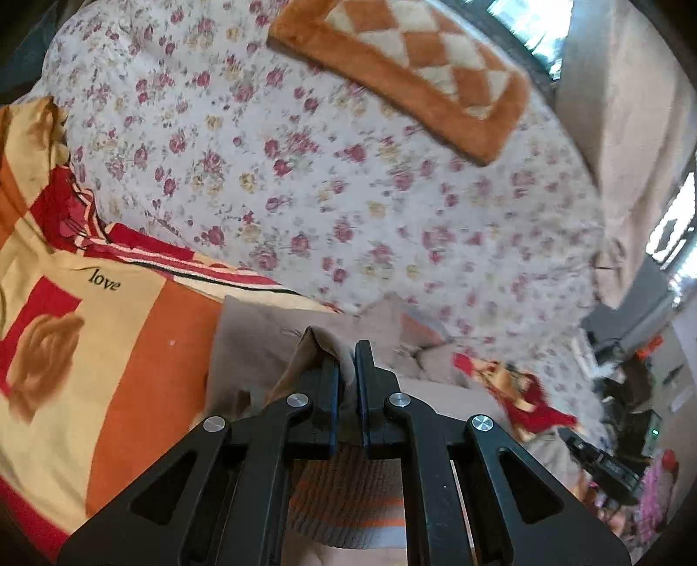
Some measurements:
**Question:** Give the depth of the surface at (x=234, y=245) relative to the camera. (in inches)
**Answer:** 12.6 inches

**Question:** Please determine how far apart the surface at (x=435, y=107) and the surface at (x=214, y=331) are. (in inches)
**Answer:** 16.1 inches

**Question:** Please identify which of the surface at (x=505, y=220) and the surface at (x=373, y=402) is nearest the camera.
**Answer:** The surface at (x=373, y=402)

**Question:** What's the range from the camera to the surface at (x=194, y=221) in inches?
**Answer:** 11.8 inches

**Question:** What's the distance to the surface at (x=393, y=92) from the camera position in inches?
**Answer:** 11.6 inches

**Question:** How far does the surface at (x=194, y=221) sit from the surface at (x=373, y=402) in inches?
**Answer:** 12.6 inches

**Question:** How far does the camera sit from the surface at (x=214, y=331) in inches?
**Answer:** 10.5 inches

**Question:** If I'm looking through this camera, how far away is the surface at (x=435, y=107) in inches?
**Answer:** 12.1 inches

